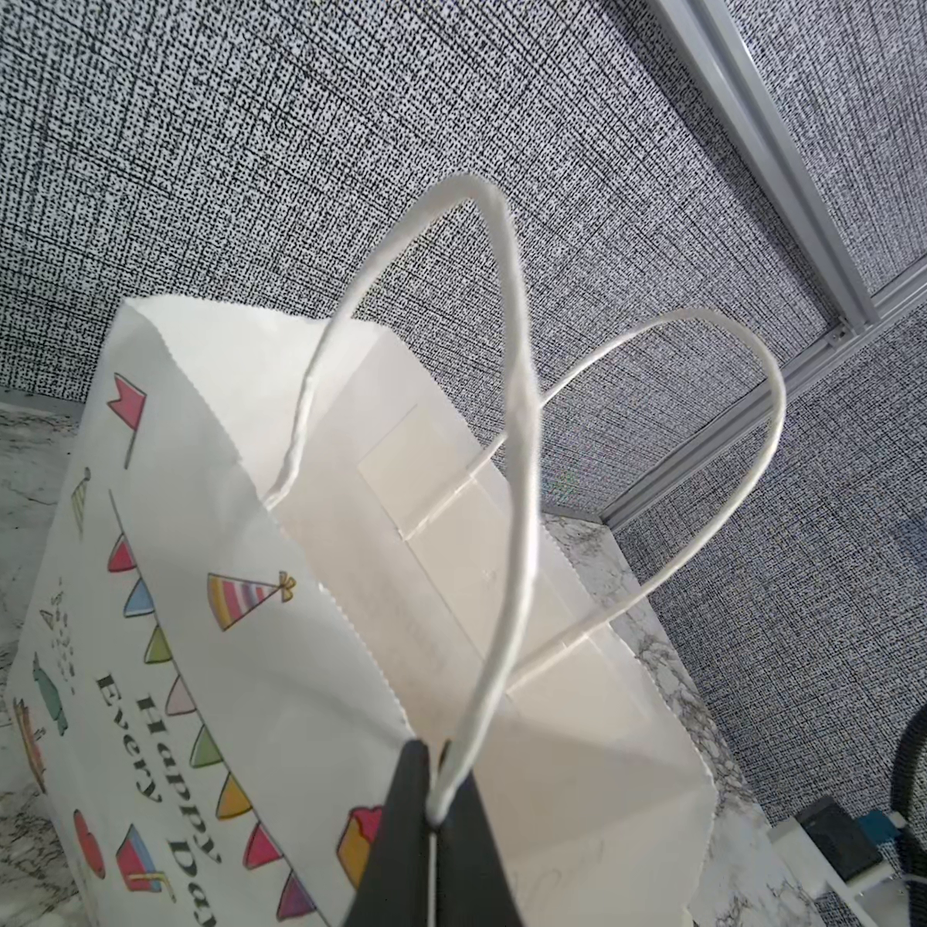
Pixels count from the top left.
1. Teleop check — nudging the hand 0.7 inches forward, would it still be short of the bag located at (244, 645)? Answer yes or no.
Yes
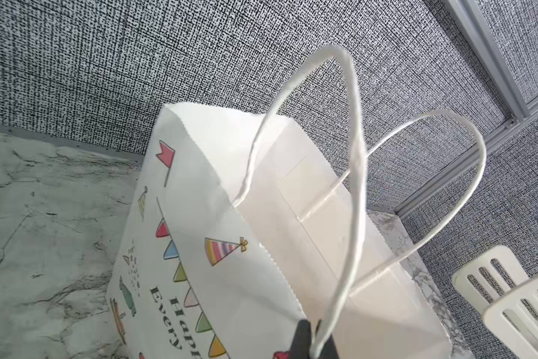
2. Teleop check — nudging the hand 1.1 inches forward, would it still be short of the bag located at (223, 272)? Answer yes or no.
Yes
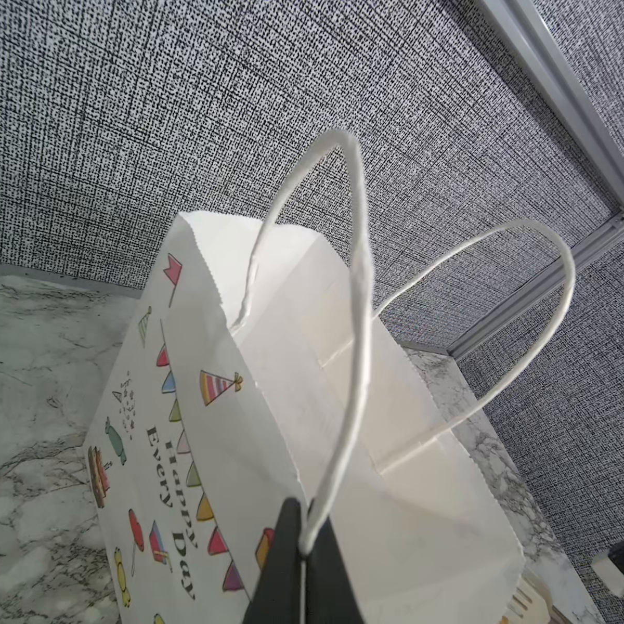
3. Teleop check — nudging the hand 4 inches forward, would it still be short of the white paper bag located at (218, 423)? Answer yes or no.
No
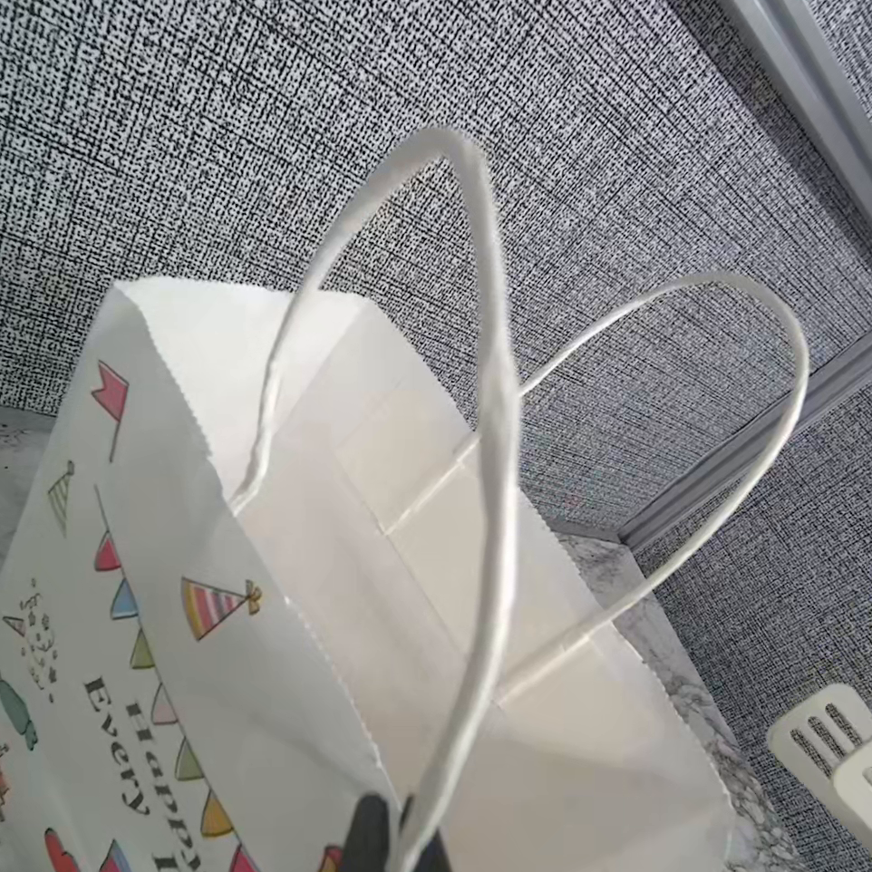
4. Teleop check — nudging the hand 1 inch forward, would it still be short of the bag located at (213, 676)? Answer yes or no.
Yes
